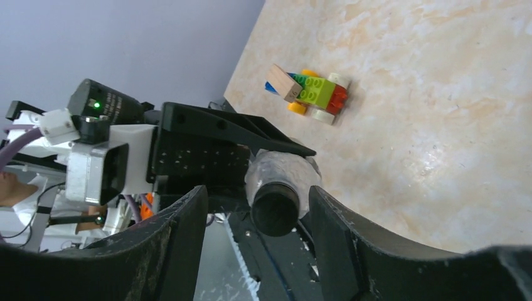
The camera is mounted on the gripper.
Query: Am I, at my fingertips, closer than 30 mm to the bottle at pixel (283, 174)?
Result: no
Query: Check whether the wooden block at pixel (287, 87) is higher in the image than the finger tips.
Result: yes
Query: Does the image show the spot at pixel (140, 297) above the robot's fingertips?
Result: no
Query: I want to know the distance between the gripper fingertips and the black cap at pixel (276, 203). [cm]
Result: approximately 1.7 cm
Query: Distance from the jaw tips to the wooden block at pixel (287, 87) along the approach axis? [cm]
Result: approximately 20.0 cm
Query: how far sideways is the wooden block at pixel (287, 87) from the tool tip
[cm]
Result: 3.0 cm to the right
